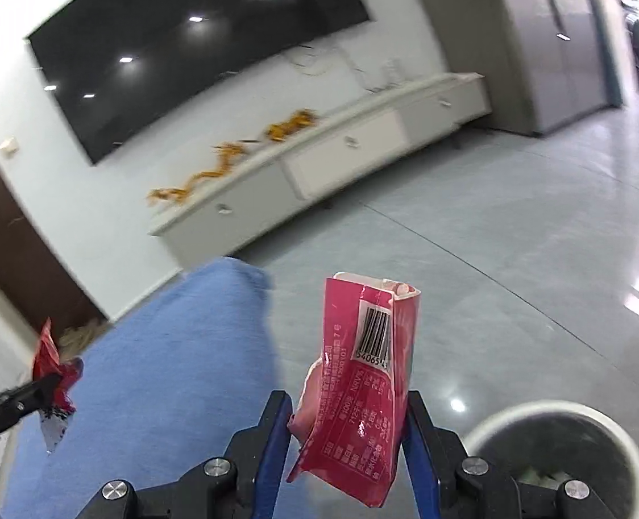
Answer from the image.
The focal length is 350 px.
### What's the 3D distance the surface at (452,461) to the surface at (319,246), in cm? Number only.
141.1

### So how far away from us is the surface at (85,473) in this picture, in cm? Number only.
27.9

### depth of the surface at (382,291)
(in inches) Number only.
3.7

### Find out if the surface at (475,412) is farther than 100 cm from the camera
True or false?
false

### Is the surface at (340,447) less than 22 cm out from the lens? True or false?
true

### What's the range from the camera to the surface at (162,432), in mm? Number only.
281

